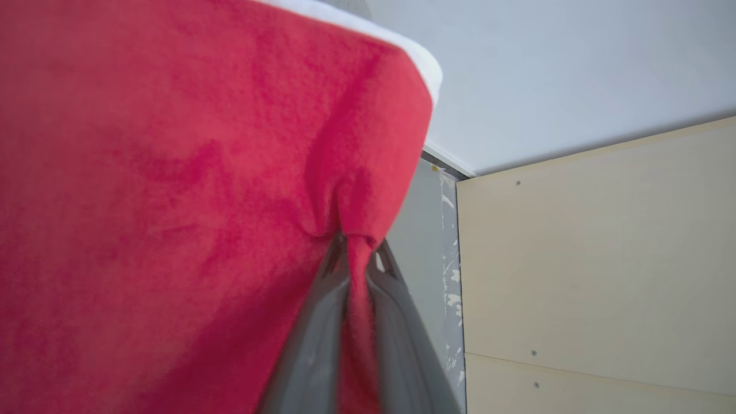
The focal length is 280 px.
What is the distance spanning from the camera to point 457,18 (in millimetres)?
397

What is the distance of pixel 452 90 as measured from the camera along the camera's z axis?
527 mm

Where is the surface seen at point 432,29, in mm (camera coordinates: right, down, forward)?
(96, -299, 421)

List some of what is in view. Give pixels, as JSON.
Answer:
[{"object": "garment", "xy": [172, 202]}, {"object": "beige panel", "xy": [574, 258]}]

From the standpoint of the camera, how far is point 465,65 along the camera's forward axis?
1.543 ft

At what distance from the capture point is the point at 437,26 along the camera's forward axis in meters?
0.416

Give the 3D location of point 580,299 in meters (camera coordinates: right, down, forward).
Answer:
(0.410, 0.140, 0.536)

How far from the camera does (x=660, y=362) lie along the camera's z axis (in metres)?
0.442

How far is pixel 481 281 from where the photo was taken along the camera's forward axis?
66.9 centimetres

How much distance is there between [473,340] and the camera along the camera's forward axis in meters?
0.658

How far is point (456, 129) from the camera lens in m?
0.630
